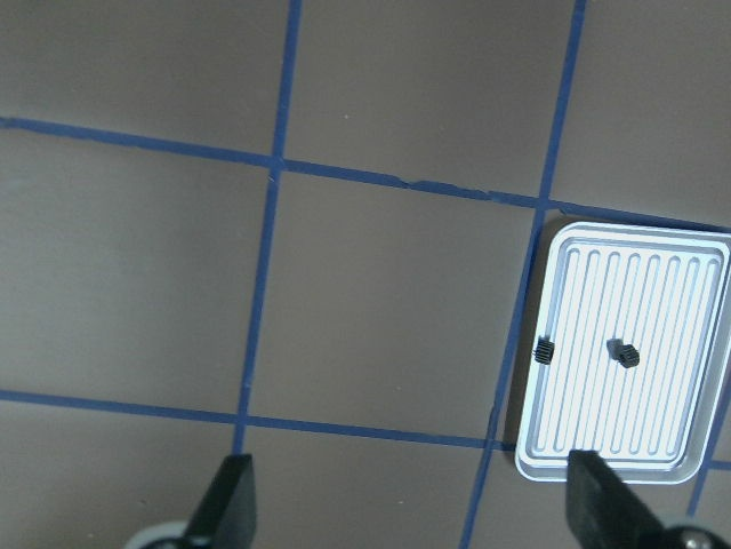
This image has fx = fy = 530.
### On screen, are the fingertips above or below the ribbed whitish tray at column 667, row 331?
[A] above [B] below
[B] below

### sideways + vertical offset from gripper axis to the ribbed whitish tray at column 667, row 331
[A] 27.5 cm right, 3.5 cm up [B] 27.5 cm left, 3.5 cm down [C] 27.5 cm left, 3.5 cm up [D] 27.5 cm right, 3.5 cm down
[D] 27.5 cm right, 3.5 cm down

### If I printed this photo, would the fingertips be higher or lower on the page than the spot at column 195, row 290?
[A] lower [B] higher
[A] lower

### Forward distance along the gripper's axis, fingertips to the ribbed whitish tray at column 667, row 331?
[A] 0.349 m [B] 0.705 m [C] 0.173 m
[A] 0.349 m

